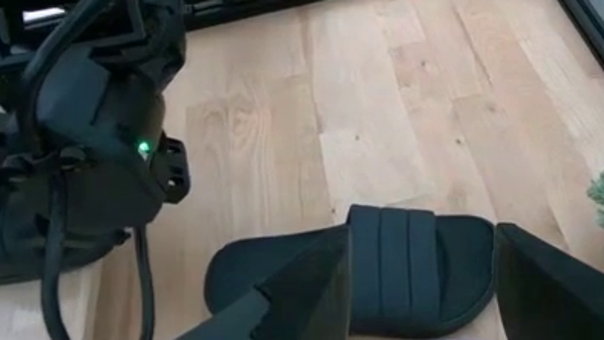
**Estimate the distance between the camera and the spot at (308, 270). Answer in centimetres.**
The camera is 8 cm from the spot at (308, 270).

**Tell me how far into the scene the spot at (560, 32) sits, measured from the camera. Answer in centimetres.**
Roughly 51 cm from the viewpoint.

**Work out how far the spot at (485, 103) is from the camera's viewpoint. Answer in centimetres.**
It's 48 cm away.

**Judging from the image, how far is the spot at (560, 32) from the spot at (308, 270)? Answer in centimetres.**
That's roughly 54 cm.

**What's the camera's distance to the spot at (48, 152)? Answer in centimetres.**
Somewhere near 24 cm.

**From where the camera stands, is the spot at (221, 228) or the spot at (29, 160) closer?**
That would be the spot at (29, 160).

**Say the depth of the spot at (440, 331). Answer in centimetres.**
36 cm from the camera.

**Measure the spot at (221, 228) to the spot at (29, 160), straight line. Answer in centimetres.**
Roughly 25 cm.

